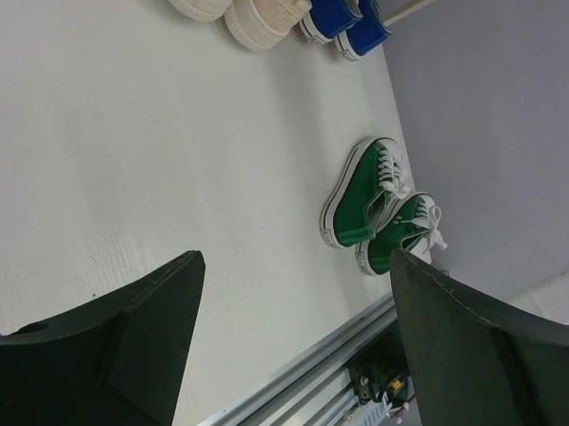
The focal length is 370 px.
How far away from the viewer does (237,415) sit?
395 millimetres

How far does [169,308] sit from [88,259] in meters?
0.24

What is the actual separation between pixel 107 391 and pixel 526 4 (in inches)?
32.43

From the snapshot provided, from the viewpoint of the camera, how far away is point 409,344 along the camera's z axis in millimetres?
122

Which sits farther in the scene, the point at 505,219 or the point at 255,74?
the point at 505,219

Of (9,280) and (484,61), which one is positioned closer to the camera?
(9,280)

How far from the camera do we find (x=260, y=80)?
49.0 cm

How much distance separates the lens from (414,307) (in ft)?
0.38

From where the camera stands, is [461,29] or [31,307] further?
[461,29]

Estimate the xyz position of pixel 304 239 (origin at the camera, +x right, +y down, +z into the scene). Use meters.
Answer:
(0.027, 0.036, 0.508)

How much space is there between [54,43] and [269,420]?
0.43 meters

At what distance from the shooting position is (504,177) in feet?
2.33

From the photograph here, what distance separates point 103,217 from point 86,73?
0.428 feet

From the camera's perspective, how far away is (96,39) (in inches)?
13.62

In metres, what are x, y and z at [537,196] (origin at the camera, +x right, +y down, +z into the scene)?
(0.476, -0.031, 0.682)

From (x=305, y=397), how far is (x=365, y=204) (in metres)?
0.27

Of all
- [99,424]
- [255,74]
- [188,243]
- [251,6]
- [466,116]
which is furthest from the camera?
[466,116]

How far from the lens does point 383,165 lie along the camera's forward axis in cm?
58.1

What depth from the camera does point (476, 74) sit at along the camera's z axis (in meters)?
0.70

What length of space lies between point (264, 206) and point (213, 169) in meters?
0.08

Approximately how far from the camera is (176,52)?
404mm

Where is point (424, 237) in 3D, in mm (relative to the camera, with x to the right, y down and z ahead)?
(229, 40, 601)

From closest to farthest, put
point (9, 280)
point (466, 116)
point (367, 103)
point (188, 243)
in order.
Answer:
point (9, 280), point (188, 243), point (367, 103), point (466, 116)
